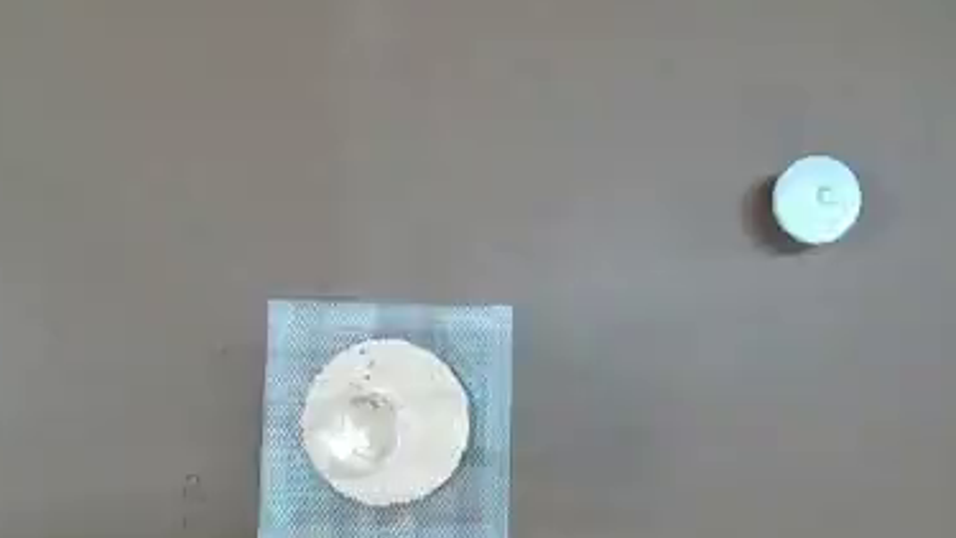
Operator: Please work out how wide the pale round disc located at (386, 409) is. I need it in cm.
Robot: 8.2
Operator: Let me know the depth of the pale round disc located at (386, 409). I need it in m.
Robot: 0.491
